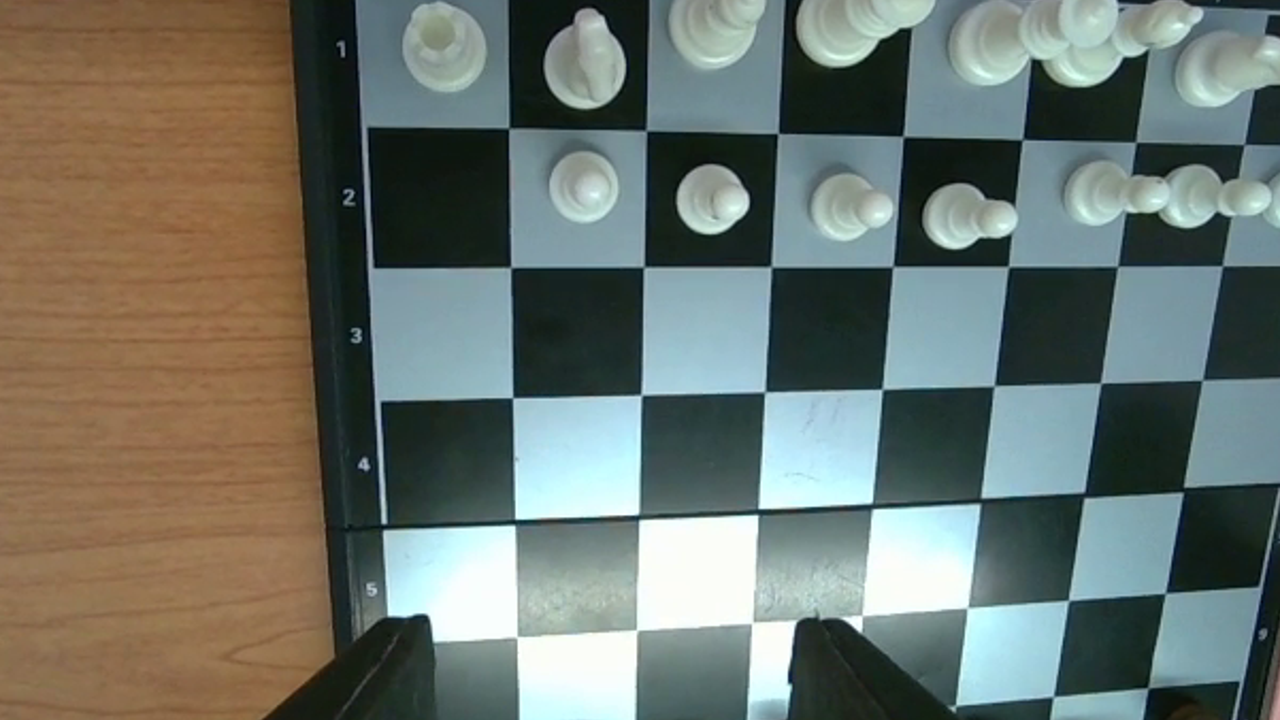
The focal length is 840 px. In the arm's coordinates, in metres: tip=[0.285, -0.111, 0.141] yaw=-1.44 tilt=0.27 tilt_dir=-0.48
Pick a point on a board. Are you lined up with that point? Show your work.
Board: pixel (625, 444)
Spot straight below the gripper: (543, 415)
Gap right in the picture ≈ 0.020 m
Gap up in the picture ≈ -0.009 m
Picture right, in the arm's axes = (cos(yaw), sin(yaw)) = (cos(-1.44), sin(-1.44)) = (0.130, -0.991)
Picture up, in the arm's axes = (-sin(yaw), cos(yaw)) = (0.991, 0.130)
Move = gap right · picture right + gap up · picture up = 0.020 · (0.130, -0.991) + (-0.009) · (0.991, 0.130) = (-0.006, -0.021) m
New position = tip + move = (0.285, -0.111) + (-0.006, -0.021) = (0.279, -0.132) m
Length of the move = √((-0.006)² + (-0.021)²) = 0.022 m
Lined up (within 0.02 m)? 0.022 ≥ 0.02, so no
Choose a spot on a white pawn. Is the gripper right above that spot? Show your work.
White pawn: pixel (961, 216)
Spot straight below the gripper: (543, 415)
Gap right in the picture ≈ 0.099 m
Gap up in the picture ≈ 0.047 m
Picture right, in the arm's axes = (cos(yaw), sin(yaw)) = (cos(-1.44), sin(-1.44)) = (0.130, -0.991)
Picture up, in the arm's axes = (-sin(yaw), cos(yaw)) = (0.991, 0.130)
Move = gap right · picture right + gap up · picture up = 0.099 · (0.130, -0.991) + 0.047 · (0.991, 0.130) = (0.059, -0.092) m
New position = tip + move = (0.285, -0.111) + (0.059, -0.092) = (0.344, -0.203) m
Length of the move = √(0.059² + (-0.092)²) = 0.109 m
Lined up (within 0.02 m)? 0.109 ≥ 0.02, so no
